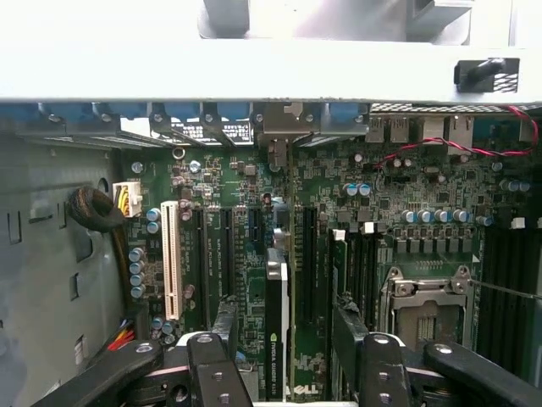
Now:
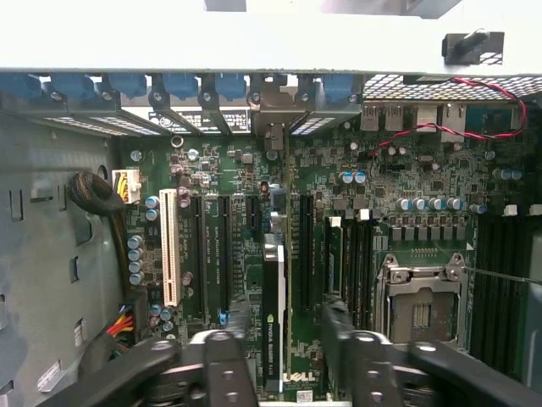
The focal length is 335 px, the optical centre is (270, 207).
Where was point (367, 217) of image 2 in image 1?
[371, 230]
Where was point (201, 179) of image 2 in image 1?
[203, 191]
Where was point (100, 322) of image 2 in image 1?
[101, 338]
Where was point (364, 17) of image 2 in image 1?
[373, 44]
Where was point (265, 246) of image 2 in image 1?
[268, 262]
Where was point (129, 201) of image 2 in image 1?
[130, 215]
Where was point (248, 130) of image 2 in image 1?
[251, 141]
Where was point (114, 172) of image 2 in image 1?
[115, 185]
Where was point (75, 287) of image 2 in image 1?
[75, 304]
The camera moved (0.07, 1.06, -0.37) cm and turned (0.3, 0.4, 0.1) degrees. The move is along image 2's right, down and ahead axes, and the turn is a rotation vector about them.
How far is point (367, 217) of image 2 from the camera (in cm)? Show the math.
In image 1: (371, 230)
Lens distortion: small
Corrected for the turn = (371, 230) rotated by (-0.3, -0.4, -0.1) degrees = (369, 232)
Disparity in y = 232 − 217 = 15 px
Pixels from centre = 232 − 207 = 25 px
Depth = (focal length × move down − pixels from centre × move ahead) ÷ disparity = (335 × 1.06 − 25 × (-0.37)) ÷ 15 = (355.1 − (-9.25)) ÷ 15 = 364.35 ÷ 15 = 24.3 cm
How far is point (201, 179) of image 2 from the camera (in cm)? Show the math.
In image 1: (203, 191)
Lens distortion: small
Corrected for the turn = (203, 191) rotated by (-0.3, -0.4, -0.1) degrees = (201, 193)
Disparity in y = 193 − 179 = 14 px
Pixels from centre = 193 − 207 = -14 px
Depth = (focal length × move down − pixels from centre × move ahead) ÷ disparity = (335 × 1.06 − (-14) × (-0.37)) ÷ 14 = (355.1 − 5.18) ÷ 14 = 349.92 ÷ 14 = 25.0 cm
